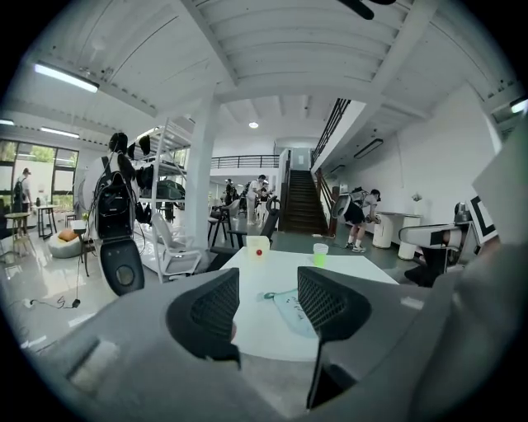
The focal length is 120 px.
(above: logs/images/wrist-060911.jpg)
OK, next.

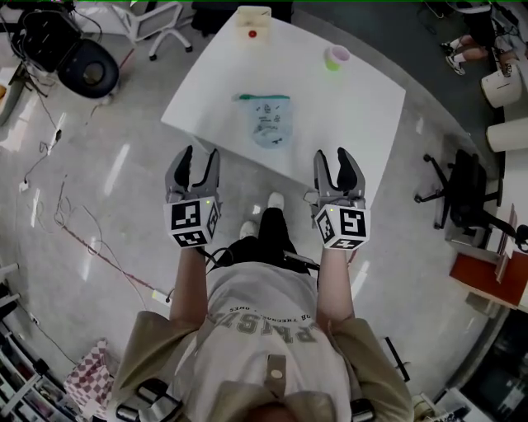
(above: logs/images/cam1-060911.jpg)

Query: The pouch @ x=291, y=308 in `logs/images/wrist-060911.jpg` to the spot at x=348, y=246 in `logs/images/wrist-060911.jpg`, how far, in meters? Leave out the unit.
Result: 2.42
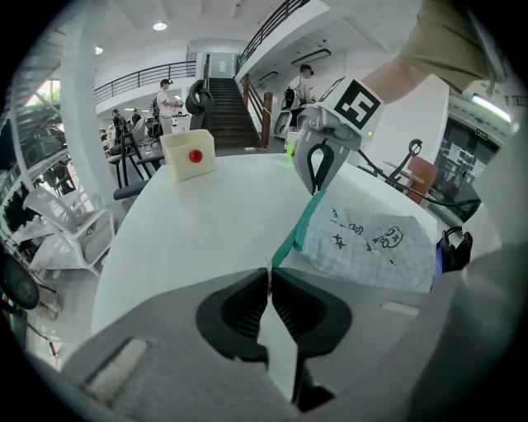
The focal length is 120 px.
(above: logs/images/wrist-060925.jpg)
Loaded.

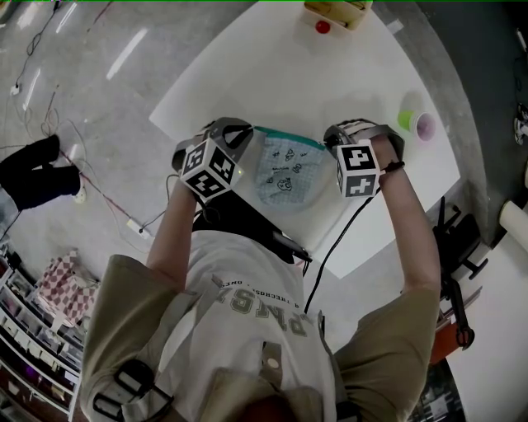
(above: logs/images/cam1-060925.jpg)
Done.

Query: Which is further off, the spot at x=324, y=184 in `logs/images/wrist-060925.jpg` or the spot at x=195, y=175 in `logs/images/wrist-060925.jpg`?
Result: spot at x=195, y=175 in `logs/images/wrist-060925.jpg`
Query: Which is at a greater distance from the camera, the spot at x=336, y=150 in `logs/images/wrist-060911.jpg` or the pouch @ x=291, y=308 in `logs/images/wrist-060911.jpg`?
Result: spot at x=336, y=150 in `logs/images/wrist-060911.jpg`
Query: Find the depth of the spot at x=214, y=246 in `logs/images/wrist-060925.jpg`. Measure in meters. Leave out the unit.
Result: 0.14
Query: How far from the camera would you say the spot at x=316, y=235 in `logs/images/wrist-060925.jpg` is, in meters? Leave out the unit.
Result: 0.14
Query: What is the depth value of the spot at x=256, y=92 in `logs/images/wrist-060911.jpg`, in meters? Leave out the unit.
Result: 1.34
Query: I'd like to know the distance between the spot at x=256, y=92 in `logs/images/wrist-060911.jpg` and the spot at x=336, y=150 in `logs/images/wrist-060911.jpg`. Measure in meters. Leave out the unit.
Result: 2.65
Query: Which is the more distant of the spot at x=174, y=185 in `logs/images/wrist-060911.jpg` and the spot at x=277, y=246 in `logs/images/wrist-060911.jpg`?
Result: spot at x=277, y=246 in `logs/images/wrist-060911.jpg`
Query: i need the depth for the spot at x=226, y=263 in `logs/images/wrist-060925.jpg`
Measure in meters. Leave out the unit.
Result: 0.13
